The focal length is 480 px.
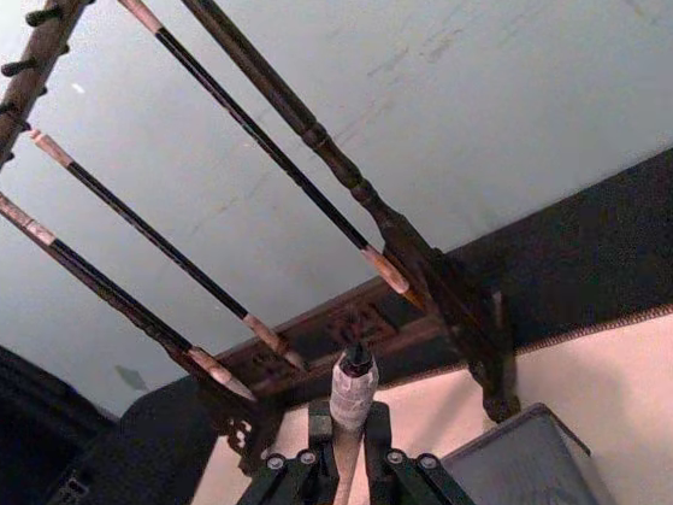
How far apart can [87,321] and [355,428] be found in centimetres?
73.0

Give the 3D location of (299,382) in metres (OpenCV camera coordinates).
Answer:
(-0.032, 0.110, 0.397)

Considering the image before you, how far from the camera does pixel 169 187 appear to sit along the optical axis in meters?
0.520

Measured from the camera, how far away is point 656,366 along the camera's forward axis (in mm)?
249

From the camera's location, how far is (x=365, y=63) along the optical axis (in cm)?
38.1

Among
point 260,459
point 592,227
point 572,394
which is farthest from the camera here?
point 260,459

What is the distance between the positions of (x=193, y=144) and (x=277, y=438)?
0.303m

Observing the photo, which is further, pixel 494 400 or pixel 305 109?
pixel 494 400

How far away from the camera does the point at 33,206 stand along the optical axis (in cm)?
60.1

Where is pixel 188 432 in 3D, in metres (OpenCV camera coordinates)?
(-0.196, 0.237, 0.614)

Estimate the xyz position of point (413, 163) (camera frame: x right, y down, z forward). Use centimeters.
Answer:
(6.9, -8.0, 42.8)

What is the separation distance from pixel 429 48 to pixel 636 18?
13.5 cm

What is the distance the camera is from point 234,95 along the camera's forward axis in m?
0.427

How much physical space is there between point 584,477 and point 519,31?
290mm

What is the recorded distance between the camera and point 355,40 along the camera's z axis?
1.219 feet

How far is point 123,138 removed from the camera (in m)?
0.491

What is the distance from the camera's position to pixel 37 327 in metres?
0.807

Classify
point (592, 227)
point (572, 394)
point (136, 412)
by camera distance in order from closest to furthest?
1. point (572, 394)
2. point (592, 227)
3. point (136, 412)

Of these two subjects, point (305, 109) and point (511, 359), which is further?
point (511, 359)

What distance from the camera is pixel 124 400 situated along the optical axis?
922 mm

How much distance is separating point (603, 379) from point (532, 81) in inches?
8.65

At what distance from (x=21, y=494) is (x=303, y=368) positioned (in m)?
0.820

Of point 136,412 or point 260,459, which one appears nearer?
point 260,459
